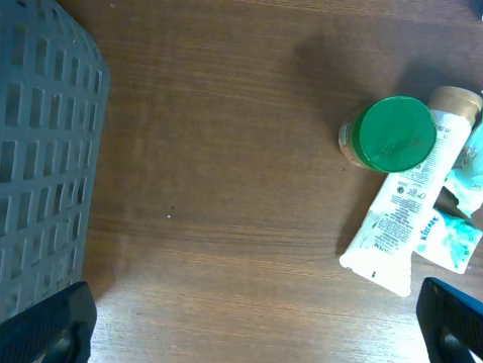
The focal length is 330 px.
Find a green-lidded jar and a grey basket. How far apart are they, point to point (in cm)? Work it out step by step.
Green-lidded jar: pixel (386, 140), depth: about 27.8 cm
Grey basket: pixel (22, 72), depth: about 20.2 cm
Offset in the image plane: about 25.7 cm
Depth offset = 27.8 - 20.2 = 7.6 cm
Straight-line distance = sqrt(offset in the image plane^2 + depth offset^2) = sqrt(25.7^2 + 7.6^2) = 26.8 cm
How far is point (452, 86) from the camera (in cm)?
32.3
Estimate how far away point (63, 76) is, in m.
0.251
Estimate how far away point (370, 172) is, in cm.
36.4
